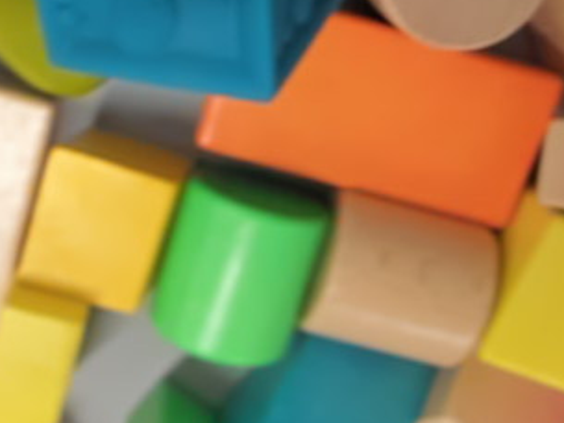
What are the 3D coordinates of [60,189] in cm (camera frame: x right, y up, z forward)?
(-5.8, 0.6, 24.1)

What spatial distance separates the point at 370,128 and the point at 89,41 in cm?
8.5

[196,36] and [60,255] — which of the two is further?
[60,255]

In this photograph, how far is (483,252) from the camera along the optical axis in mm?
259

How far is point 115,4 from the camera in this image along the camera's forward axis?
0.196m

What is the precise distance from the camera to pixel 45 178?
0.789 feet

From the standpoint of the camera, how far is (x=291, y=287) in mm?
254

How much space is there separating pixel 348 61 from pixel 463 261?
62mm

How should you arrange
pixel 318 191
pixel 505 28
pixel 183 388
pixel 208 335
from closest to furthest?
pixel 505 28 < pixel 208 335 < pixel 318 191 < pixel 183 388

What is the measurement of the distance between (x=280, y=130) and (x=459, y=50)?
0.169ft

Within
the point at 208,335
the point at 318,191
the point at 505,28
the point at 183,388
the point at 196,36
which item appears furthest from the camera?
the point at 183,388

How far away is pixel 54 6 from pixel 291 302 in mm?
103

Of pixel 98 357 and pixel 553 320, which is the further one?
pixel 98 357

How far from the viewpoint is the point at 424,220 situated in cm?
25.9

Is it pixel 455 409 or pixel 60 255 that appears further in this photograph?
pixel 455 409

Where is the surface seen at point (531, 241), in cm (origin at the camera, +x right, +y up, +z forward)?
(6.6, -0.8, 25.3)

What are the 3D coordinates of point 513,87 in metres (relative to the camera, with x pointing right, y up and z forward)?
(0.061, 0.033, 0.254)

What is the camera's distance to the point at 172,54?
20.0 centimetres

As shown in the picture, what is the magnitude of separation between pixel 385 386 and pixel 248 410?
4.2cm

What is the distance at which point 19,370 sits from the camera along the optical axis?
24.5 cm

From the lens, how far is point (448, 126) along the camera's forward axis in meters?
0.257

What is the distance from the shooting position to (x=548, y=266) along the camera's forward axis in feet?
0.822

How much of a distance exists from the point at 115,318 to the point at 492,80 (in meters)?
0.132
